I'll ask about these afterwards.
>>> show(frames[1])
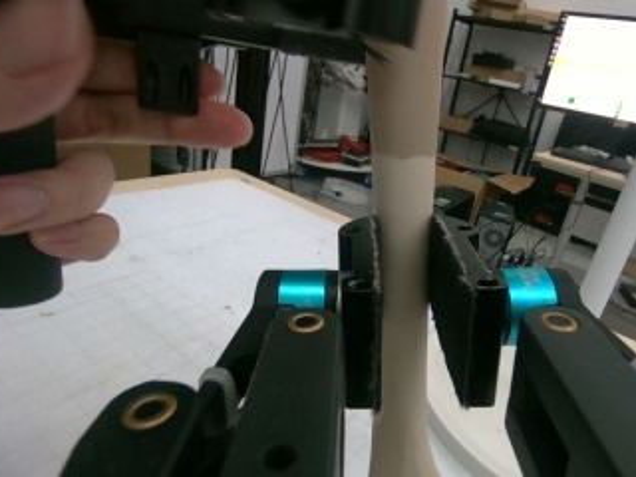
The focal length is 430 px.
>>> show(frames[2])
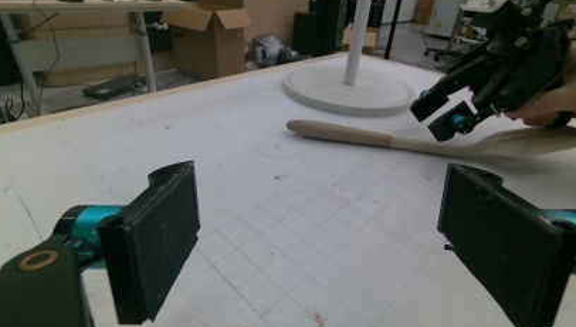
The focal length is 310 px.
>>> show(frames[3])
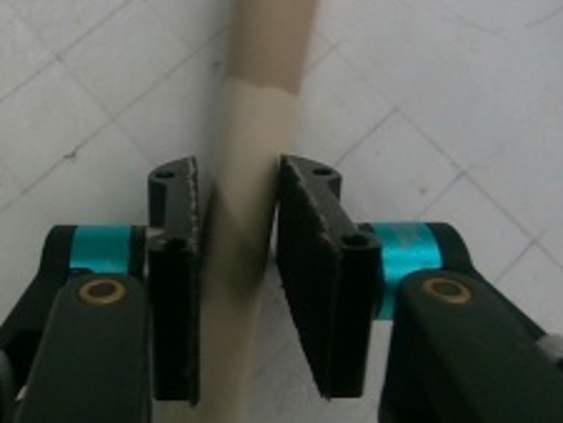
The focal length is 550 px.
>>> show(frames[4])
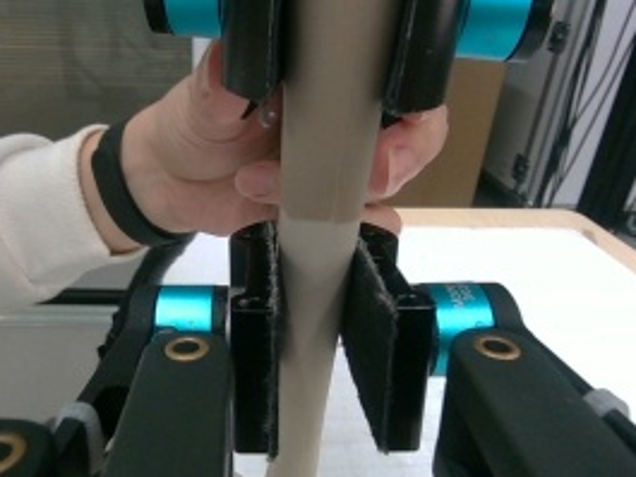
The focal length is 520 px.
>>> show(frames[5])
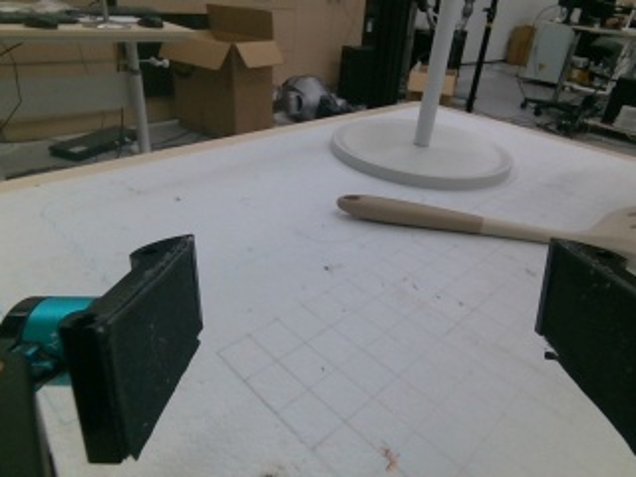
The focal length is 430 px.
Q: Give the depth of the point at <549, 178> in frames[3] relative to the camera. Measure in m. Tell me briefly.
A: Estimated at 0.127 metres.
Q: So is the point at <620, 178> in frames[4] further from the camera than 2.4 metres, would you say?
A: no
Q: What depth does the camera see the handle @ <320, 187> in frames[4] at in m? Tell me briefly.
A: Approximately 0.087 metres.
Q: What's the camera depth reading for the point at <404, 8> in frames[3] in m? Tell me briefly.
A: Roughly 0.129 metres.
